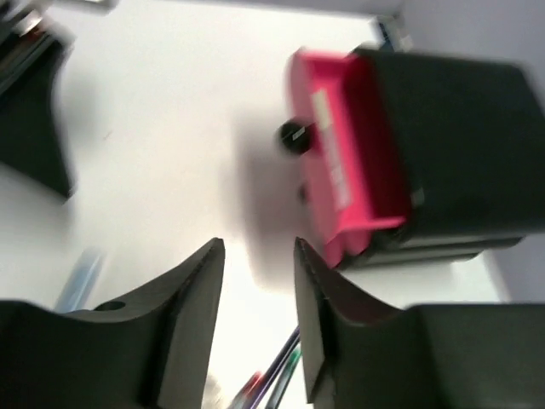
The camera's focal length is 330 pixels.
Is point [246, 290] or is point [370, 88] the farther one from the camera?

Given point [246, 290] and point [370, 88], the farther one from the lens is point [246, 290].

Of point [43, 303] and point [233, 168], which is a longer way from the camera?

For point [43, 303] versus point [233, 168], the deeper object is point [233, 168].

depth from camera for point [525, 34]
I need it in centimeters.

Measured from the camera, point [525, 34] is 43.6 cm away.

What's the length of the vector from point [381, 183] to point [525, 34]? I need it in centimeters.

distance from point [381, 183] to point [525, 34] is roughly 35.1 cm

